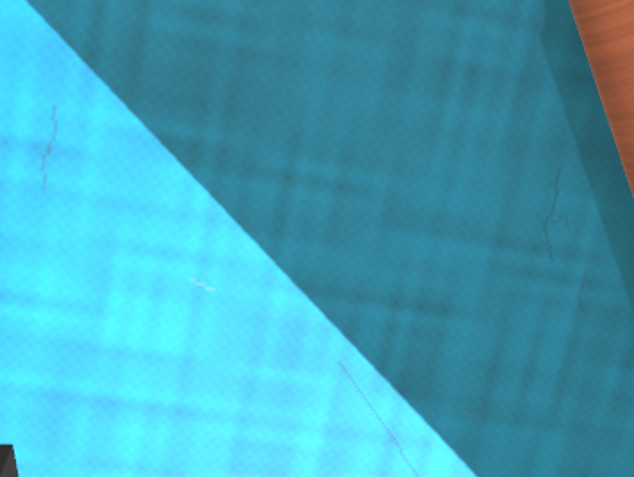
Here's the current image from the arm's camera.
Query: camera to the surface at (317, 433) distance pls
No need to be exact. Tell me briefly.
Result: It's roughly 0.15 meters from the lens.
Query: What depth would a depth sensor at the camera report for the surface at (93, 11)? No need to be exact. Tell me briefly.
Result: Maybe 0.13 meters.
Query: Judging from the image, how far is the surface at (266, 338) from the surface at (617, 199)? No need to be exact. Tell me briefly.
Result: approx 0.07 meters
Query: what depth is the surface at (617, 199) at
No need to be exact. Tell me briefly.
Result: I'd estimate 0.15 meters.
